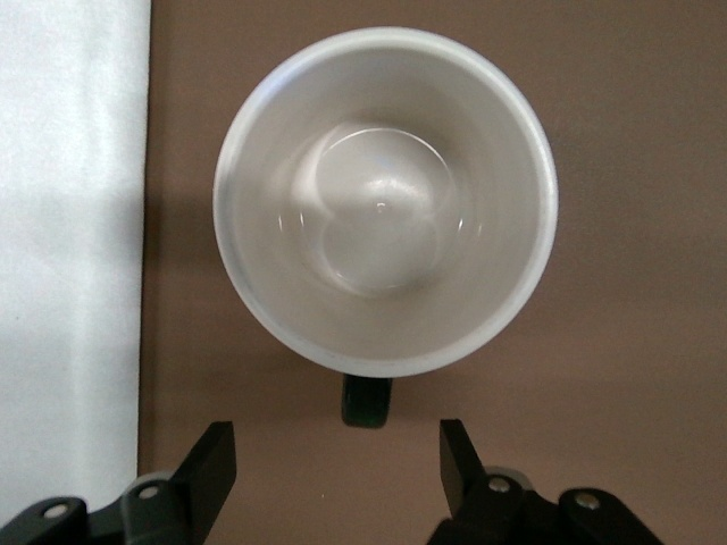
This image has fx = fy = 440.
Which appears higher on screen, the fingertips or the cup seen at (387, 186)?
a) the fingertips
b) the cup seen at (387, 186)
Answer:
b
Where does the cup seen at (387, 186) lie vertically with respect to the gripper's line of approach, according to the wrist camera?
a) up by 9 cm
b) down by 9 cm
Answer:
a
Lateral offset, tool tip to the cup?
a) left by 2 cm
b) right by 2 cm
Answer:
b
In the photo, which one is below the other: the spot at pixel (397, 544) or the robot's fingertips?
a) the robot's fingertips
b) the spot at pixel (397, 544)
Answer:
b
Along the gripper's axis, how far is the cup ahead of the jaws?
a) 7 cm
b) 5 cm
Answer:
b
